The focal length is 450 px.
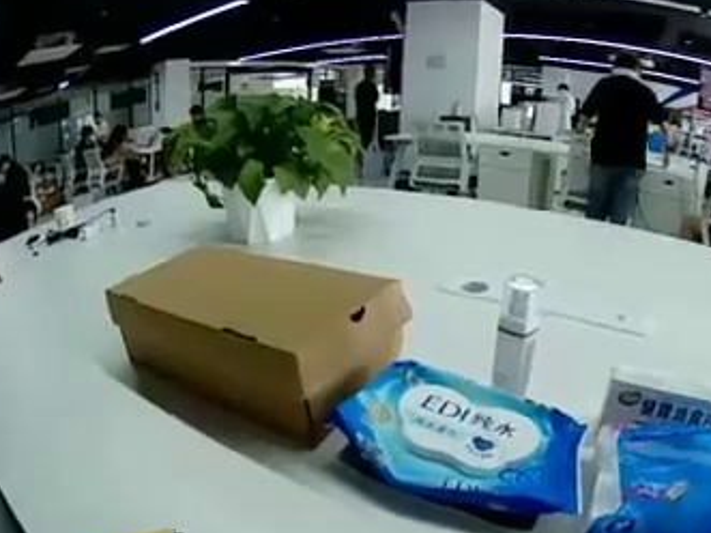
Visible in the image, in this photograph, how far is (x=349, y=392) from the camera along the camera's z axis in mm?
372

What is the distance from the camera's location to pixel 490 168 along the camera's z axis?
3.16m

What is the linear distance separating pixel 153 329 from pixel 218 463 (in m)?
0.16

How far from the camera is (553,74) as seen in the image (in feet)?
18.19

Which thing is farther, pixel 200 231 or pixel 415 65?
pixel 415 65

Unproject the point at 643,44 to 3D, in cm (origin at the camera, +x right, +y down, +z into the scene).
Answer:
(370.8, -332.2, 482.6)

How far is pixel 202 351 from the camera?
0.38 m

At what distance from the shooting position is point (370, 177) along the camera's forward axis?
530.3 cm

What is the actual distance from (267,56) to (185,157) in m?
6.57

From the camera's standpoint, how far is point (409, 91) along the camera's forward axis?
18.525ft

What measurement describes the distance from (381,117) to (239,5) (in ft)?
8.24

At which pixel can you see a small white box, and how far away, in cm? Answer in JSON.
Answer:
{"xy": [669, 405], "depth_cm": 27.9}

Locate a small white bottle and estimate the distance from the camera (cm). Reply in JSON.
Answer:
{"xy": [514, 336], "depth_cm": 34.5}

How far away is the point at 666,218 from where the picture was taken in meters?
2.45

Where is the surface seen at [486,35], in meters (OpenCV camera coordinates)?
(1.512, -3.062, 5.169)

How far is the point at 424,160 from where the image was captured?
3.47 metres

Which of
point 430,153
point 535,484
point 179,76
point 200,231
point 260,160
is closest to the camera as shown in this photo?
point 535,484

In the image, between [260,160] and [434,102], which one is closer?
[260,160]

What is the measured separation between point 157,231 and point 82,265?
232mm
